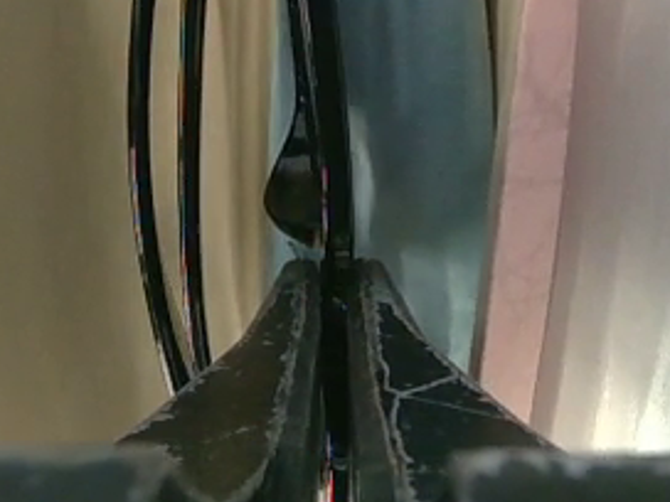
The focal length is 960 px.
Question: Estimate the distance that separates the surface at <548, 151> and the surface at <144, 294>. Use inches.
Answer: ~3.1 inches

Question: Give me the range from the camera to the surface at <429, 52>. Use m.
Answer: ~0.138 metres

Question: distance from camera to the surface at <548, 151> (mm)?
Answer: ~120 millimetres

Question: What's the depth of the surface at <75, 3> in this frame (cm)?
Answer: ~13.9 centimetres

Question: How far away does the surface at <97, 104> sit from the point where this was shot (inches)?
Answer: ~5.8 inches

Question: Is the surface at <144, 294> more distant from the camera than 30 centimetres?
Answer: no

